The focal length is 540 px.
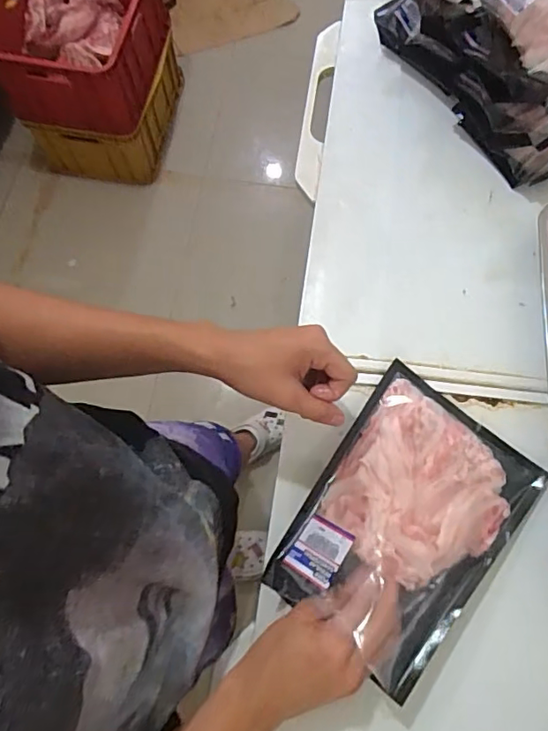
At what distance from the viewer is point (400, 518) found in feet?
1.743

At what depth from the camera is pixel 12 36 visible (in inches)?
59.58

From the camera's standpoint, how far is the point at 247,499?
1.598 metres

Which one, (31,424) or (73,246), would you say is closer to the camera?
(31,424)

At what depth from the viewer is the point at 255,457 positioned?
154.9 cm

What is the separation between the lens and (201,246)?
1.938m

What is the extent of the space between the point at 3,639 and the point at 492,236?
590mm

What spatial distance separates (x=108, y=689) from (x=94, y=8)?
5.626ft

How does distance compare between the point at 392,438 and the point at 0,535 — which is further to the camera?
the point at 392,438

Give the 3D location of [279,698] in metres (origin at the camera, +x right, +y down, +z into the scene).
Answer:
(0.013, 0.261, 0.481)

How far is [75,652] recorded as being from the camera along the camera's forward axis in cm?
34.5

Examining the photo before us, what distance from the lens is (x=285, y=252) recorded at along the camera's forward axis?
6.221 feet

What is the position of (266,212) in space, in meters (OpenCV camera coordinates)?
(-0.010, -0.557, 1.835)

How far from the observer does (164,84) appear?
68.64 inches

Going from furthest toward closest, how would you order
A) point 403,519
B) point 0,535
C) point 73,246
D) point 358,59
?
point 73,246 → point 358,59 → point 403,519 → point 0,535

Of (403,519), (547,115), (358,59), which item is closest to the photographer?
(403,519)

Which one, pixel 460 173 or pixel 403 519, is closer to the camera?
pixel 403 519

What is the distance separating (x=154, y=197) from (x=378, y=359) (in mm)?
1482

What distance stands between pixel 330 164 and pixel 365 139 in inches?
2.42

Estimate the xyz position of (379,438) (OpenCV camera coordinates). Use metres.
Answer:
(0.115, 0.067, 0.555)

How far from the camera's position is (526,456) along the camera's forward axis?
1.796ft

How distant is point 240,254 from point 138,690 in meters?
1.624

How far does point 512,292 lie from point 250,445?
104.5 cm
